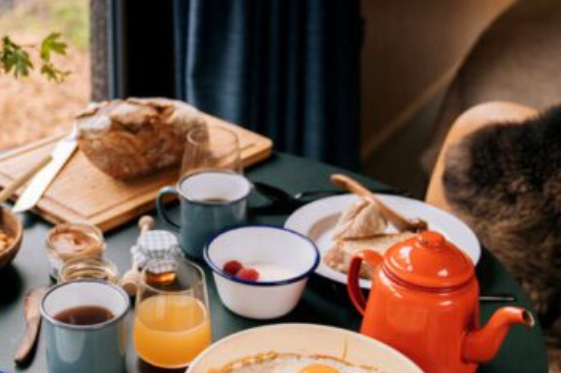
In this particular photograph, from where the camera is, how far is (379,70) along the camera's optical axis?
3021 mm

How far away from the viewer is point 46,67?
120 centimetres

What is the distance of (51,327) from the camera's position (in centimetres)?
89

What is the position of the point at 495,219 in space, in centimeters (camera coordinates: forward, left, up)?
(147, -35, -5)

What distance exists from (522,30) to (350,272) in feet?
5.38

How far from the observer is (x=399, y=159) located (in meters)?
3.36

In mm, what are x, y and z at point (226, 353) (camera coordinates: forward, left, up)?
(879, 56, -170)

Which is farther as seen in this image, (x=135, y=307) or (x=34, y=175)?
(x=34, y=175)

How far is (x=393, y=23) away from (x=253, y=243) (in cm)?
204

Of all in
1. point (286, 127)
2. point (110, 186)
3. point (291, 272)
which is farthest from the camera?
point (286, 127)

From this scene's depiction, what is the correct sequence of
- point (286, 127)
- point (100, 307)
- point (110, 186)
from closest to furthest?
point (100, 307) < point (110, 186) < point (286, 127)

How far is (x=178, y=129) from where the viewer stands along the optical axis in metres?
1.37

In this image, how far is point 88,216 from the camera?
1234 mm

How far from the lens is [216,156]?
1429 millimetres

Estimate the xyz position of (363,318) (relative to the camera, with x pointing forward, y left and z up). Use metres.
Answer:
(1.06, -0.10, -0.16)

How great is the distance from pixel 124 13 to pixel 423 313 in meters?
1.35

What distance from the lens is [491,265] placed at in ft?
4.10

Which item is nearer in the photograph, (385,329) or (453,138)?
(385,329)

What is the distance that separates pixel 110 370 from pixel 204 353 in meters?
0.13

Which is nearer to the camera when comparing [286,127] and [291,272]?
[291,272]

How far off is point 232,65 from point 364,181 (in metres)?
0.68

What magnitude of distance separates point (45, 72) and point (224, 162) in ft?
1.07

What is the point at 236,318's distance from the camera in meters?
1.08
